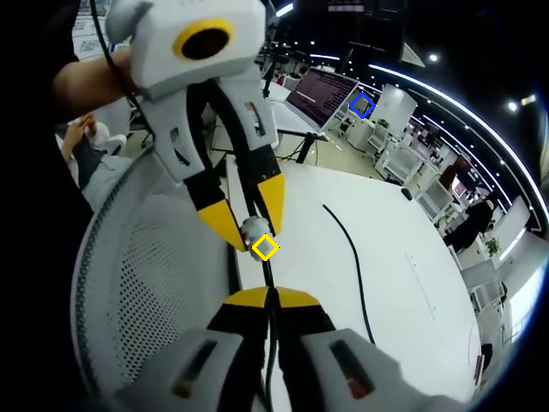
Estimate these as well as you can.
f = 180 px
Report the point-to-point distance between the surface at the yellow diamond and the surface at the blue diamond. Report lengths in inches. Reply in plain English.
The surface at the blue diamond lies at a distance from the surface at the yellow diamond of about 269.2 inches.
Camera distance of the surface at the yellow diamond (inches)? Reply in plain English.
The distance between the camera and the surface at the yellow diamond comes out to 4.8 inches.
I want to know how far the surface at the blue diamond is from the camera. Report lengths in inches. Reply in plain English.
The z-distance from the camera to the surface at the blue diamond is 198.5 inches.
